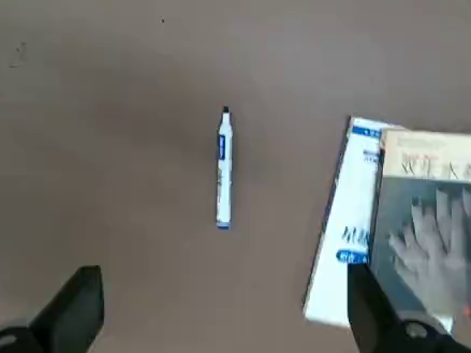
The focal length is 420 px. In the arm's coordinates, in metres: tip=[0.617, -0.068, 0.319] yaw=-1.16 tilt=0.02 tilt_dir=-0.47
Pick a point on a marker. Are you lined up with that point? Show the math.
Marker: at (224, 137)
Where the gripper would land: (241, 140)
Error right in the picture ≈ -0.018 m
Error up in the picture ≈ 0.004 m
Picture right, in the arm's axes = (cos(yaw), sin(yaw)) = (cos(-1.16), sin(-1.16)) = (0.399, -0.917)
Picture up, in the arm's axes = (-sin(yaw), cos(yaw)) = (0.917, 0.399)
Move = error right * picture right + error up * picture up = -0.018 * (0.399, -0.917) + 0.004 * (0.917, 0.399) = (-0.004, 0.018) m
Target = tip + move = (0.617, -0.068) + (-0.004, 0.018) = (0.613, -0.050) m
Length of the move = sqrt((-0.004)^2 + 0.018^2) = 0.018 m
Lined up (within 0.02 m)? 0.018 < 0.02, so yes
